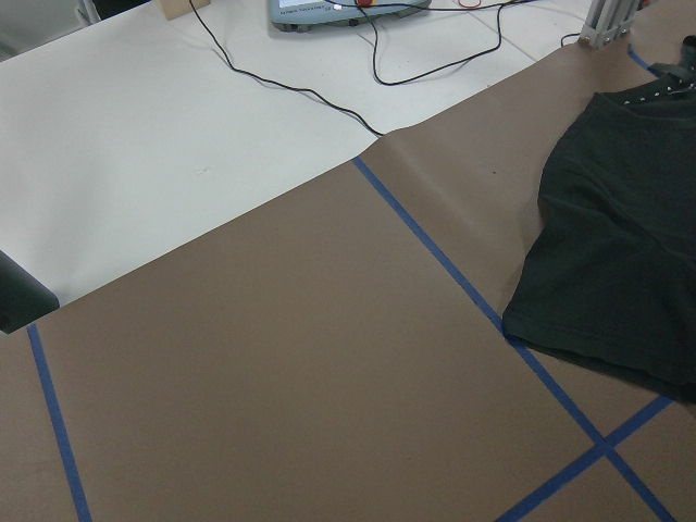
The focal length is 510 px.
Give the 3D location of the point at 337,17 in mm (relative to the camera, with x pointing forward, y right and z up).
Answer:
(901, -19, 438)

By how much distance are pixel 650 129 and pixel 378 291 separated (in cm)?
38.4

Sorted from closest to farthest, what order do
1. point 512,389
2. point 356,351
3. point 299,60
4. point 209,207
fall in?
point 512,389, point 356,351, point 209,207, point 299,60

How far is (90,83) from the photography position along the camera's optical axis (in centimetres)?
89.7

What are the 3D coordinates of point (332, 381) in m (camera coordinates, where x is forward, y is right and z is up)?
(0.474, -0.015, -0.110)

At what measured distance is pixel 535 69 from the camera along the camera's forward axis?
0.674 metres

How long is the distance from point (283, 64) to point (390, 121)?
0.780 feet

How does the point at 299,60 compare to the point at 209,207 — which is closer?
the point at 209,207

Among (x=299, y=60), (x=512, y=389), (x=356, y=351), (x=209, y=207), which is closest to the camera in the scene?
(x=512, y=389)

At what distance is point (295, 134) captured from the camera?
79.2cm

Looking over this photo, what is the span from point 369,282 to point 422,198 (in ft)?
0.405

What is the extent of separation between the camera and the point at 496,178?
585mm

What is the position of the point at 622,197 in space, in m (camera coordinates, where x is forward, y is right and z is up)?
(0.553, 0.300, 0.073)

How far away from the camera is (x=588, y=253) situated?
520 mm

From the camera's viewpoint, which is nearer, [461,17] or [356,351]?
[356,351]

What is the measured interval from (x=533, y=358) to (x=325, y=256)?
0.232 metres

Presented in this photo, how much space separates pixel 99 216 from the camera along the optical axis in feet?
2.404

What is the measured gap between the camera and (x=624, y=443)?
16.74 inches

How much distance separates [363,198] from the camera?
582 millimetres

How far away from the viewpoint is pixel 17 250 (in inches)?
28.02

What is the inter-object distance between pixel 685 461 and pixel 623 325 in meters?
0.124

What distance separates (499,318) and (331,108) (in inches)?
18.80
